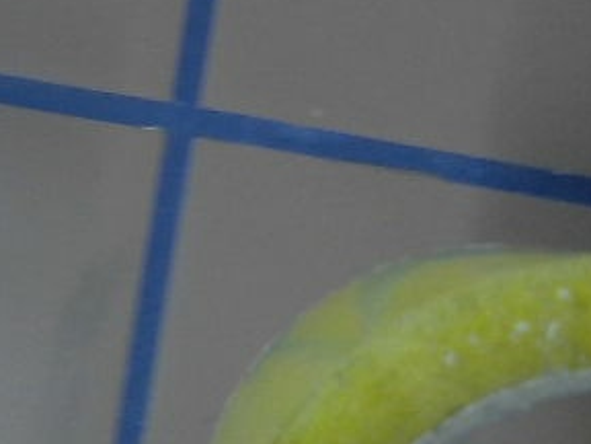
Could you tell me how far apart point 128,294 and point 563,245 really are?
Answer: About 14.8 centimeters.
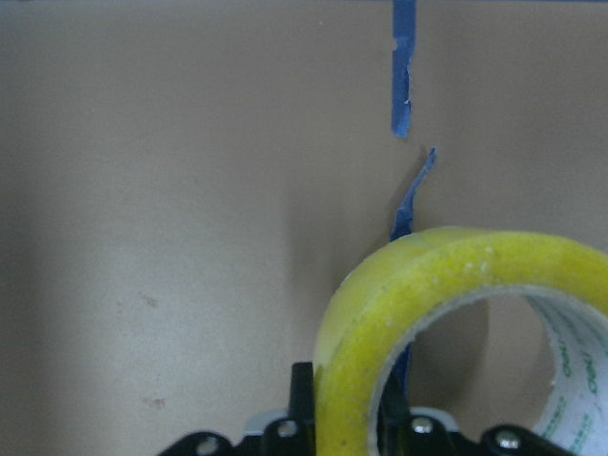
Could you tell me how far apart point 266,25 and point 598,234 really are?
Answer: About 17.0 centimeters.
